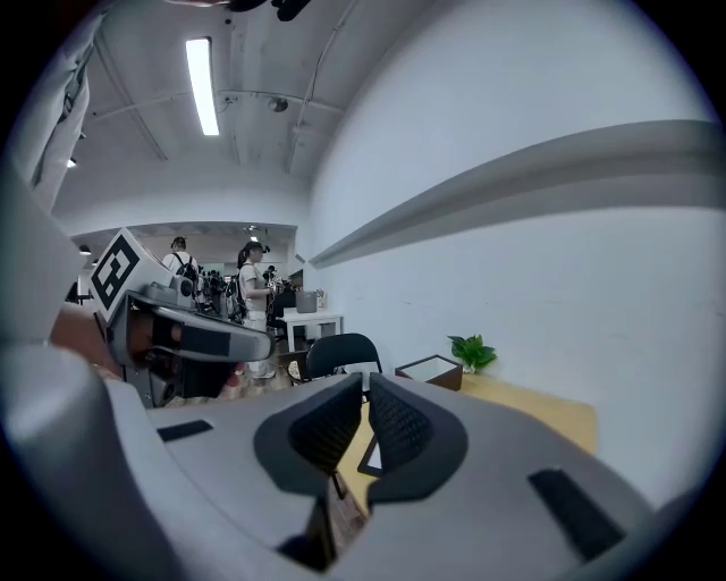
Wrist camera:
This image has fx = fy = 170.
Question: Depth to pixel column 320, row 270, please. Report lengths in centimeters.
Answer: 284.4 cm

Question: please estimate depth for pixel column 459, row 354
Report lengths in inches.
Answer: 25.5 in

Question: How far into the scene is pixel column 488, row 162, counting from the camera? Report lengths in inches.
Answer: 15.6 in

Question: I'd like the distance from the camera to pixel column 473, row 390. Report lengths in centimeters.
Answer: 49.7 cm

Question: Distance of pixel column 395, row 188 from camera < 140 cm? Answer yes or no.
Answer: yes

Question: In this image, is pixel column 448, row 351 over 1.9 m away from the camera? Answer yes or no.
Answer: no

